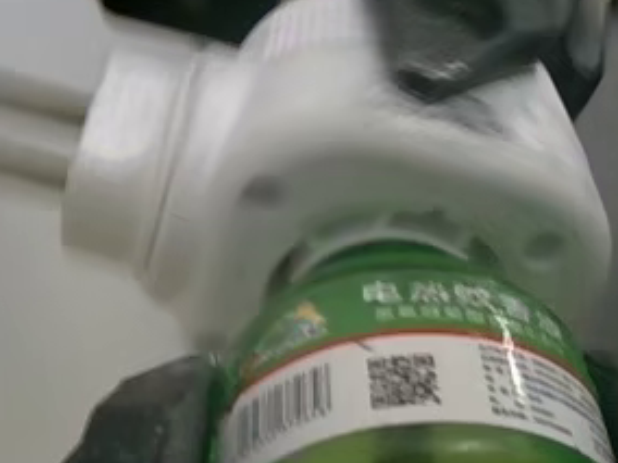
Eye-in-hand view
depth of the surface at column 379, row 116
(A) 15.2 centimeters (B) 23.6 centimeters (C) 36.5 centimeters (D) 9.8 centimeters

(D)

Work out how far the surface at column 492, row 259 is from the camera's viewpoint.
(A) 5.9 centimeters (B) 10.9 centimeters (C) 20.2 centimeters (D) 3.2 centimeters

(B)

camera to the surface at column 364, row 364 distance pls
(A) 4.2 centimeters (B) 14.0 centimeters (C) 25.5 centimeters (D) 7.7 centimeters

(D)

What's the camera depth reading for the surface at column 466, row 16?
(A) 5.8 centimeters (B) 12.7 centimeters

(B)

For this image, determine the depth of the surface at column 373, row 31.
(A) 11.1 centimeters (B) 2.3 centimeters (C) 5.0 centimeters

(A)

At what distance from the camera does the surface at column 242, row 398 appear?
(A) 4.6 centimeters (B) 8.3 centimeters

(B)

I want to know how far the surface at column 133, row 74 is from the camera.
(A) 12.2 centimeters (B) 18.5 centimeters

(A)

